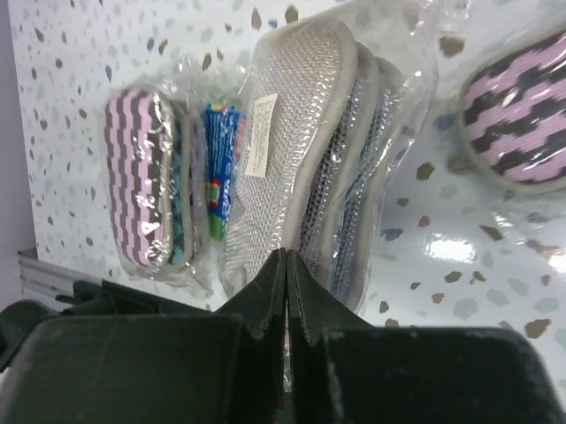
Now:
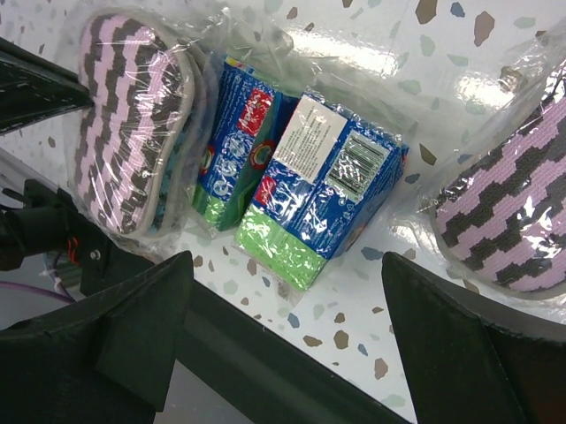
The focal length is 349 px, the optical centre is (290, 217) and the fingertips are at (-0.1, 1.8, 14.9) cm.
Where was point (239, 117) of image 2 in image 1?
[231, 146]
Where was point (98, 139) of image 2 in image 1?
[120, 189]
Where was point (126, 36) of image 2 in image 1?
[123, 99]
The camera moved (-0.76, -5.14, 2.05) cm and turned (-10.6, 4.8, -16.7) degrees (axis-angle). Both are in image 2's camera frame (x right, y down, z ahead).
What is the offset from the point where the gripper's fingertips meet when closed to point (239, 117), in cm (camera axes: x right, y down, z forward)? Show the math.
Same point in image 1: (231, 146)
Lens distortion: small
With the camera's turn undone = (231, 146) rotated by (10.6, -4.8, 16.7) degrees = (231, 54)
Parallax in y = 54 - 117 = -63 px
Pixels from centre = 54 - 217 = -163 px
Depth = (focal length * move down - pixels from centre * move ahead) / parallax = (349 * (-5.14) - (-163) * 2.05) / (-63) = (-1793.86 - (-334.15)) / (-63) = -1459.71 / (-63) = 23.2 cm
Right of the camera = (x - centre x) * depth / focal length = (239 - 290) * 23.2 / 349 = -3.4 cm
Down from the camera = (y - centre y) * depth / focal length = (117 - 217) * 23.2 / 349 = -6.6 cm
From the fingertips = (right, down, depth) - fingertips = (-3.4, -6.6, 23.2) - (-0.1, 1.8, 14.9) = (-3.3, -8.4, 8.3) cm
Would the fingertips close on that exact spot? no
